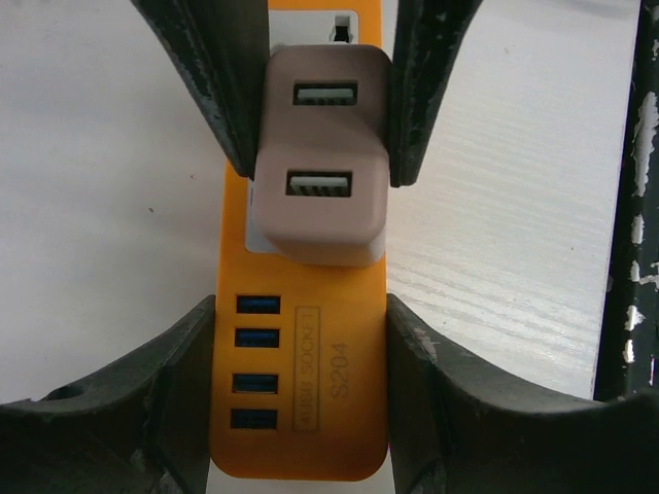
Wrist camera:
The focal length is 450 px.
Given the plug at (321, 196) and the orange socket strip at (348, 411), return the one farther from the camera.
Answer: the orange socket strip
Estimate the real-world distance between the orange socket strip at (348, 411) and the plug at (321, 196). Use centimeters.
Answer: around 6.3 cm
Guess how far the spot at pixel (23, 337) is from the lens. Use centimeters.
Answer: around 15.7 cm
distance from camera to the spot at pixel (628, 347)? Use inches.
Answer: around 6.3 in
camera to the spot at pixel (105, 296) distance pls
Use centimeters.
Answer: around 16.1 cm
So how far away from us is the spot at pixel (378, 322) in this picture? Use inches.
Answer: around 4.9 in
